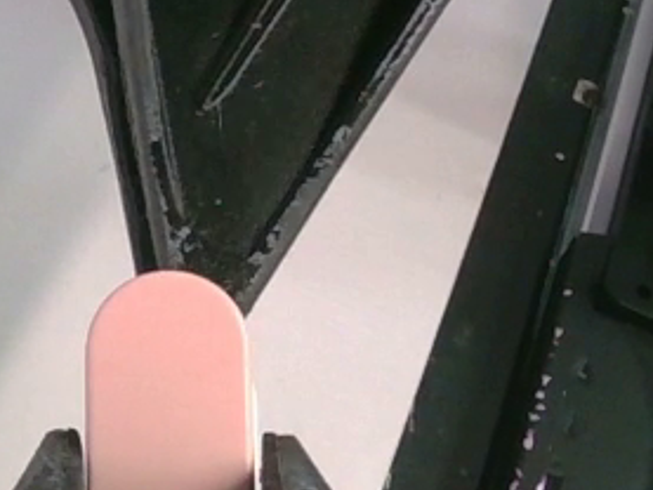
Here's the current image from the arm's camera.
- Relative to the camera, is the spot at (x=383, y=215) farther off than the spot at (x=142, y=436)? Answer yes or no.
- yes
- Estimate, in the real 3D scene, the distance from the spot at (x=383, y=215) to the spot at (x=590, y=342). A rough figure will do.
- About 0.09 metres.
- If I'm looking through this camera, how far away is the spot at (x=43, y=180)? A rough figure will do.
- That's 0.37 metres.
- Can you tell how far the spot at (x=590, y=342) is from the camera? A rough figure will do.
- 0.39 metres.
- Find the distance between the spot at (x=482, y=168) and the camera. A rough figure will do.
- I'd say 0.43 metres.
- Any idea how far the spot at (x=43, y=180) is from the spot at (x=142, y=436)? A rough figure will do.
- 0.27 metres or so.
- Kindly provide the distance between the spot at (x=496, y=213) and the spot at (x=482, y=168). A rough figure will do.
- My estimate is 0.02 metres.
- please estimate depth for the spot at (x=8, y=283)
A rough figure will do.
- Roughly 0.35 metres.
